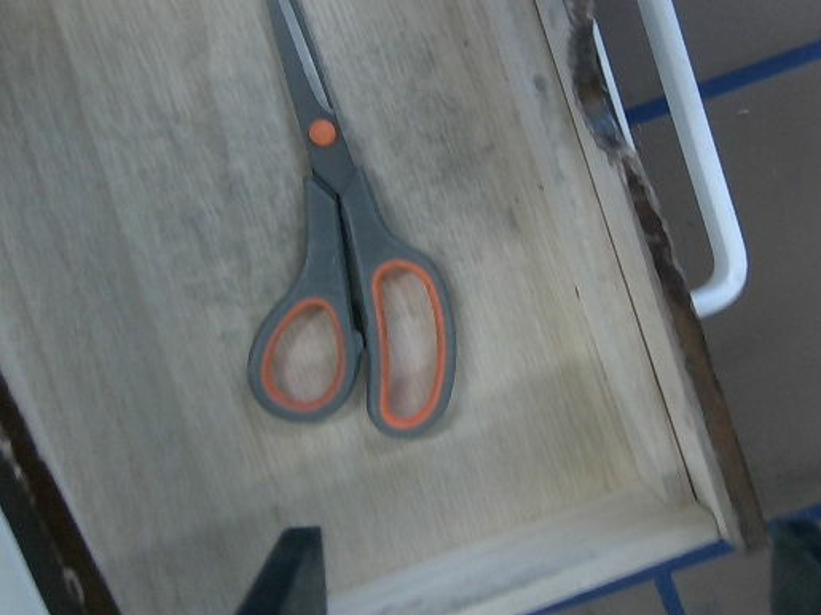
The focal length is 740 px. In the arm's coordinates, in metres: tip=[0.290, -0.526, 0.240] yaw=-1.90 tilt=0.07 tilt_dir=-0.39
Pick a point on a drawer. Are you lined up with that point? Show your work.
Drawer: at (139, 155)
Where the gripper would land: (520, 402)
Error right in the picture ≈ -0.141 m
Error up in the picture ≈ 0.099 m
Picture right, in the arm's axes = (cos(yaw), sin(yaw)) = (cos(-1.90), sin(-1.90)) = (-0.323, -0.946)
Picture up, in the arm's axes = (-sin(yaw), cos(yaw)) = (0.946, -0.323)
Move = error right * picture right + error up * picture up = -0.141 * (-0.323, -0.946) + 0.099 * (0.946, -0.323) = (0.139, 0.101) m
Target = tip + move = (0.290, -0.526) + (0.139, 0.101) = (0.429, -0.425) m
Length of the move = sqrt(0.139^2 + 0.101^2) = 0.172 m
Lined up (within 0.02 m)? 0.172 >= 0.02, so no
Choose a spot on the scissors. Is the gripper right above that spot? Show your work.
Scissors: at (351, 255)
Where the gripper would land: (520, 402)
Error right in the picture ≈ -0.064 m
Error up in the picture ≈ 0.060 m
Picture right, in the arm's axes = (cos(yaw), sin(yaw)) = (cos(-1.90), sin(-1.90)) = (-0.323, -0.946)
Picture up, in the arm's axes = (-sin(yaw), cos(yaw)) = (0.946, -0.323)
Move = error right * picture right + error up * picture up = -0.064 * (-0.323, -0.946) + 0.060 * (0.946, -0.323) = (0.077, 0.041) m
Target = tip + move = (0.290, -0.526) + (0.077, 0.041) = (0.367, -0.485) m
Length of the move = sqrt(0.077^2 + 0.041^2) = 0.087 m
Lined up (within 0.02 m)? 0.087 >= 0.02, so no
